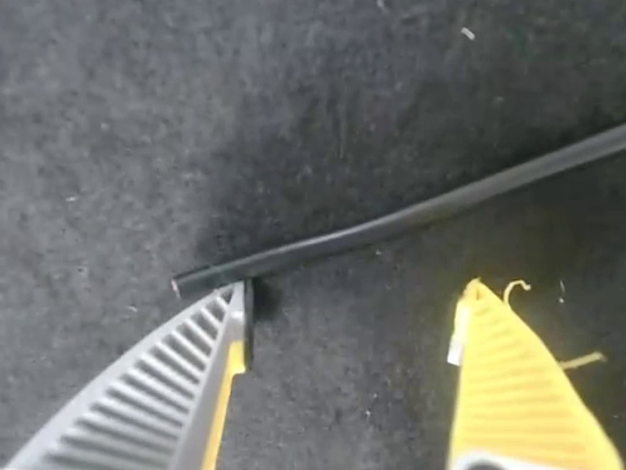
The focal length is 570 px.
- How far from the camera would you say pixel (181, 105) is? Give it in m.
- Roughly 0.124 m
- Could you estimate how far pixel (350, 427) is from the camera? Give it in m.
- Roughly 0.145 m
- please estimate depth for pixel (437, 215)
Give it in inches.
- Roughly 4.8 in
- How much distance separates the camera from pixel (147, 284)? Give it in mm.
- Roughly 141 mm
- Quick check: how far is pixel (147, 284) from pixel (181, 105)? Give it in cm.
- Roughly 4.5 cm
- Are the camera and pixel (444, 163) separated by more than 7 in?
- No
